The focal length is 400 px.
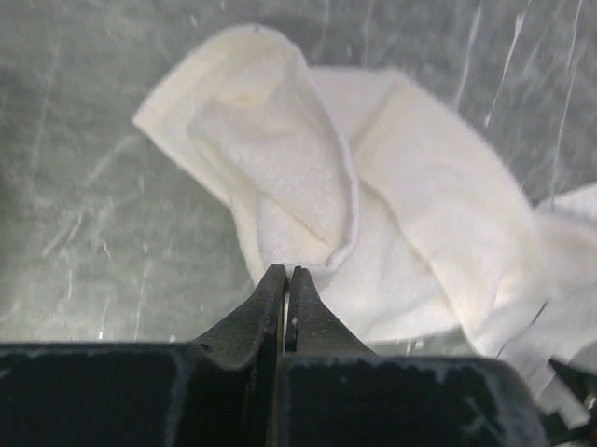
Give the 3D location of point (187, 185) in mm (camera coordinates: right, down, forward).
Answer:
(-79, -27, 288)

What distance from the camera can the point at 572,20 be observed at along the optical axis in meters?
0.340

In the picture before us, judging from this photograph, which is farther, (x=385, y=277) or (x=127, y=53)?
(x=385, y=277)

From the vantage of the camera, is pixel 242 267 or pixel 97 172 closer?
pixel 97 172

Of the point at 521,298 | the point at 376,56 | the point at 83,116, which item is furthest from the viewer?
the point at 521,298

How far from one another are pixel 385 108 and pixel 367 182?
0.189 feet

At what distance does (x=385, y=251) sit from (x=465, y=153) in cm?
10.3

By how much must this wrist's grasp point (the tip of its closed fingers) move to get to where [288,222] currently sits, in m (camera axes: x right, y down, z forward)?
(-0.004, -0.019, 0.129)

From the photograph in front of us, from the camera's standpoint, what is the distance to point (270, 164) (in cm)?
27.1

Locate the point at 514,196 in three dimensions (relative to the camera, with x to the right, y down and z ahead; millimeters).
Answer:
(181, -23, 330)

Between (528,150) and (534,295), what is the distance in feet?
0.427

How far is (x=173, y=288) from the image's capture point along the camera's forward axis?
295 mm

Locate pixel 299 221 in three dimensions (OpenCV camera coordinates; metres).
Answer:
(0.001, -0.002, 0.280)

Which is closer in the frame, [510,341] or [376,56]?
[376,56]

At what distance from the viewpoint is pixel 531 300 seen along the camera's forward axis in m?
0.357

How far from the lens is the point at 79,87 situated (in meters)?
0.266

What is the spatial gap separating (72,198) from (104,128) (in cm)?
5.2

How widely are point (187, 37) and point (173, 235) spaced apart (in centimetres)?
13.7

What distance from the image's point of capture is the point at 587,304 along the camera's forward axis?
1.233 feet

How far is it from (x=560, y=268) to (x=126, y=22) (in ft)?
1.306

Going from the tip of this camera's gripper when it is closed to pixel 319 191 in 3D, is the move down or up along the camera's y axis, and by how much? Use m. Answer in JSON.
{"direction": "up", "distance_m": 0.040}

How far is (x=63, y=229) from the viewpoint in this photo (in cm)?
27.4

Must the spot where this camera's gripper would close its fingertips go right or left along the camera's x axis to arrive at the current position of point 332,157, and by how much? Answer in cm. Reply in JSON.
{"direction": "right", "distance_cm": 2.6}

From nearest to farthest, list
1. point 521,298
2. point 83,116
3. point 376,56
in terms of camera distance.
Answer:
point 83,116, point 376,56, point 521,298

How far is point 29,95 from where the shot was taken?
0.260m

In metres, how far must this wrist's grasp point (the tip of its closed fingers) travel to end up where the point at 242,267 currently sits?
0.160

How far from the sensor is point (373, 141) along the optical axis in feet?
1.006
